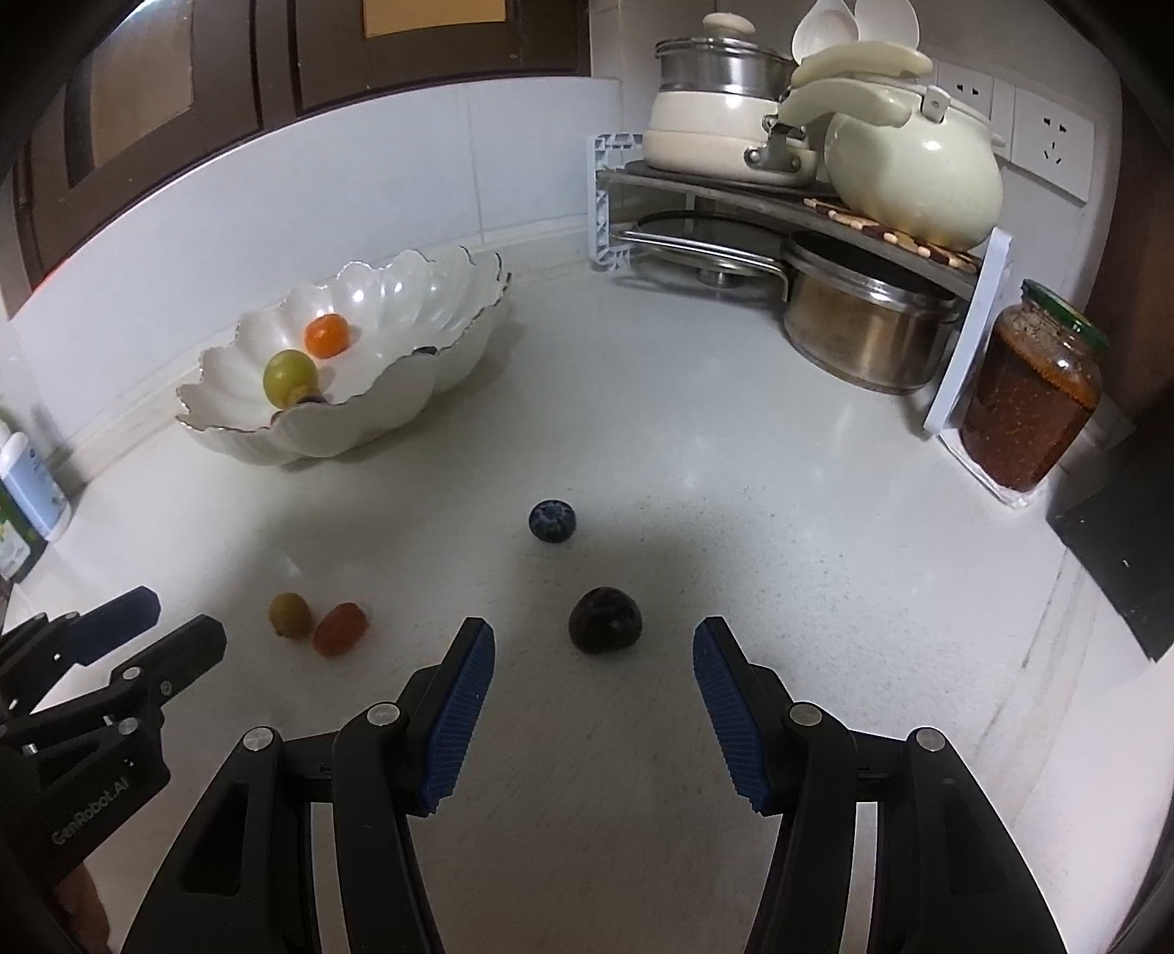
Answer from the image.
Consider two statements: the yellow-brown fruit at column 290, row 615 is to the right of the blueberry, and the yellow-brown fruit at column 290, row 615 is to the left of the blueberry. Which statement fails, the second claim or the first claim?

the first claim

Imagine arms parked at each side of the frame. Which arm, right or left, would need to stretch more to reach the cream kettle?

left

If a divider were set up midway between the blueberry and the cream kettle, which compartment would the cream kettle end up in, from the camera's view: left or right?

right

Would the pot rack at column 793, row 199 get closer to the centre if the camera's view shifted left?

no

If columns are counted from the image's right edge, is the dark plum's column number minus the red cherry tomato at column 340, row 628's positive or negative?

negative

